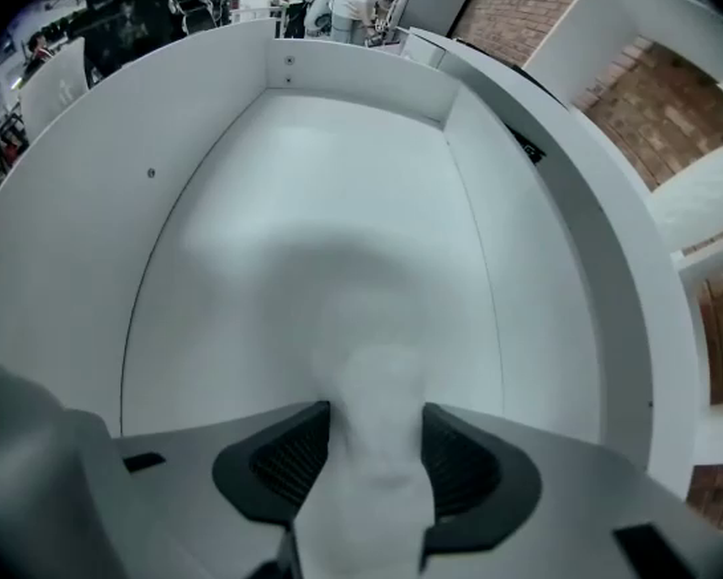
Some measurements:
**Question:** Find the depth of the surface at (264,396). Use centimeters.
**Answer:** 9.8 cm.

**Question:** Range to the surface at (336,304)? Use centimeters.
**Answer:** 12.6 cm.

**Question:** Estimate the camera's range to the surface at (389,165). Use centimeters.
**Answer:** 18.9 cm.

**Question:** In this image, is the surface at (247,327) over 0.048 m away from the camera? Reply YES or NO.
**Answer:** YES.

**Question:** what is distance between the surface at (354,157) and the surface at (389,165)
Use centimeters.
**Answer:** 3.6 cm.

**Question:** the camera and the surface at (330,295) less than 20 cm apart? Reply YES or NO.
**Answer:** YES.

